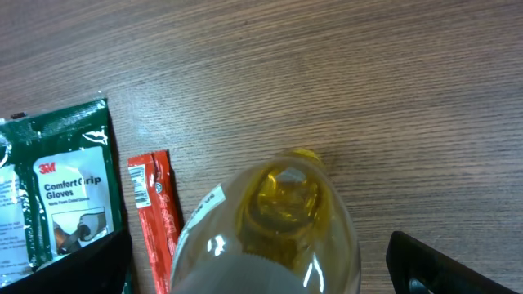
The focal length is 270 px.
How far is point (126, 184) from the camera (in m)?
0.215
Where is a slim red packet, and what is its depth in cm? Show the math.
Location: (149, 167)
Edge pixels: (141, 226), (178, 219)
Apparent span = sqrt((178 - 141)**2 + (226 - 219)**2) = 38 px
True span ~ 3.0 cm
Distance from the camera = focal length * true span / apparent span = 270 * 3.0 / 38 = 21.3 cm
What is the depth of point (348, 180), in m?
0.181
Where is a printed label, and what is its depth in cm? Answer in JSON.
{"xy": [71, 175], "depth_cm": 21.2}
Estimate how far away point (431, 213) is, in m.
0.171
